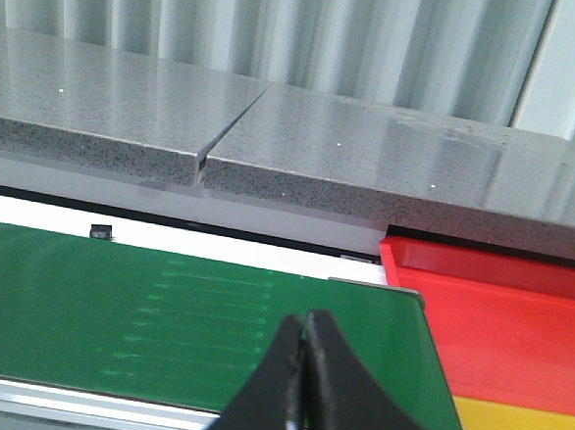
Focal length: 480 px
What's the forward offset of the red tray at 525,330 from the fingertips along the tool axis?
0.326 m

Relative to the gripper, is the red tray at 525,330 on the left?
No

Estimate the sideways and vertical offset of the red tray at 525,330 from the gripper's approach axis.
Right by 0.219 m, down by 0.208 m

